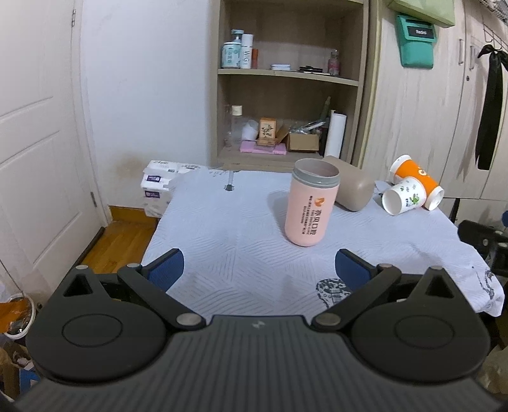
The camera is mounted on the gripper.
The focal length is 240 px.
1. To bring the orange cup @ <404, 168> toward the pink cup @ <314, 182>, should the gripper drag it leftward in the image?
yes
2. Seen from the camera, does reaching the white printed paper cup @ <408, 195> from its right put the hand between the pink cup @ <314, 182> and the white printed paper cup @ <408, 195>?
no
